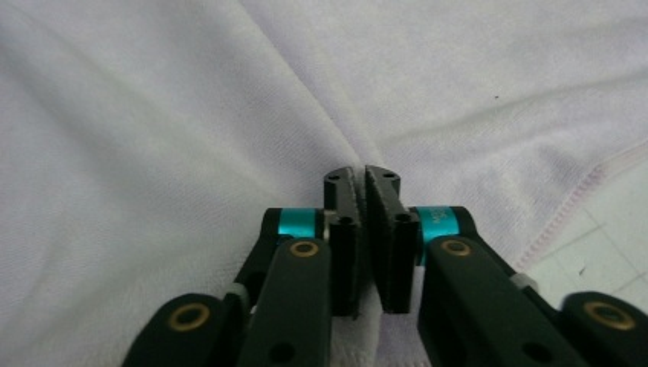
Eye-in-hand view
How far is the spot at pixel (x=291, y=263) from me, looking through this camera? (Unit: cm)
That's 6.6 centimetres.
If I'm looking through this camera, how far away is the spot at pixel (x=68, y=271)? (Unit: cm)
It's 9.6 centimetres away.
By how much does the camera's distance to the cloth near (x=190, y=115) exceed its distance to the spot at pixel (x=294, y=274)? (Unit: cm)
The gap is 6.3 centimetres.
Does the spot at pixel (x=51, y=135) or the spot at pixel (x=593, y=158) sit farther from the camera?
The spot at pixel (x=593, y=158) is the farther one.
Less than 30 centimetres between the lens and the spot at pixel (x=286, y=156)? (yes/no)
Yes.
